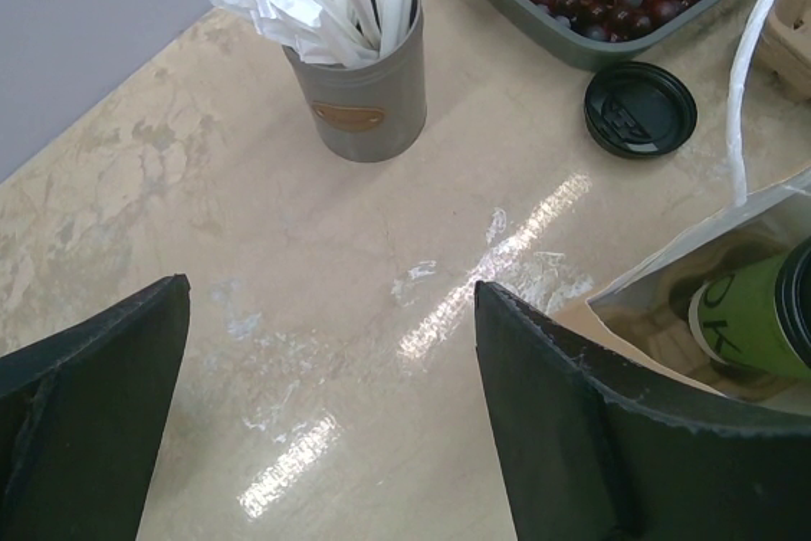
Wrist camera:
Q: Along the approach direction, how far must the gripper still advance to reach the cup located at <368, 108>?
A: Approximately 25.2 centimetres.
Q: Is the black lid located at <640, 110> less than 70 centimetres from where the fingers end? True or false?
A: True.
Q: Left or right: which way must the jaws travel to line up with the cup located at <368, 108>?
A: Right.
